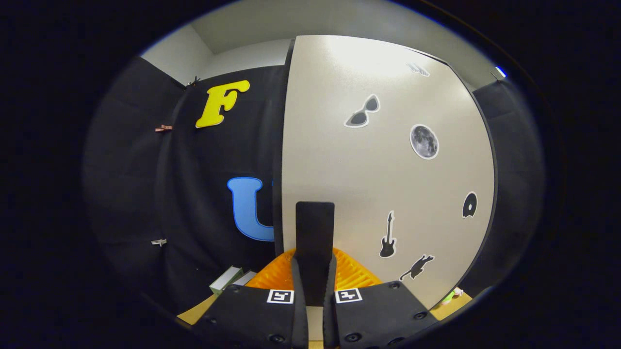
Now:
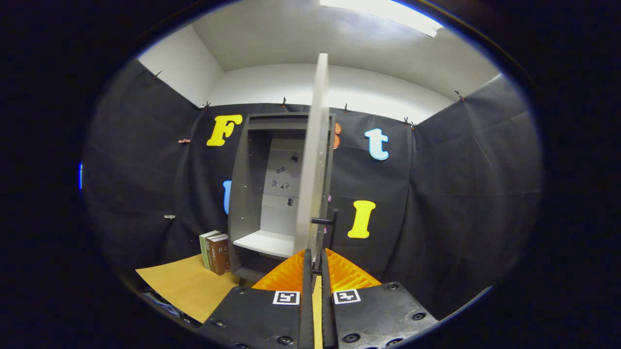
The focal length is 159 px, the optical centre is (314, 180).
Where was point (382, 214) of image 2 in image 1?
hidden
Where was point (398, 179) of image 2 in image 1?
hidden
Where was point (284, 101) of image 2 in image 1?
hidden
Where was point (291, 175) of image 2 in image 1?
hidden
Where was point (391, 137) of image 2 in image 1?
hidden
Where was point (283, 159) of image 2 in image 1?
hidden
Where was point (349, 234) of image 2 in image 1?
hidden
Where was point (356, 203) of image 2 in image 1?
hidden
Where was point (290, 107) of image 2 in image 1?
hidden
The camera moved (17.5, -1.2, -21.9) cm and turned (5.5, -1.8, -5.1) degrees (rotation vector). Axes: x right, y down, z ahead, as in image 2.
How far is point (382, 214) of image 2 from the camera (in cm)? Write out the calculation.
In image 1: hidden, so can't triangulate
Depth: about 91.7 cm
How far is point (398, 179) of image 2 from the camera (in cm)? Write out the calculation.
In image 1: hidden, so can't triangulate
Depth: about 94.1 cm
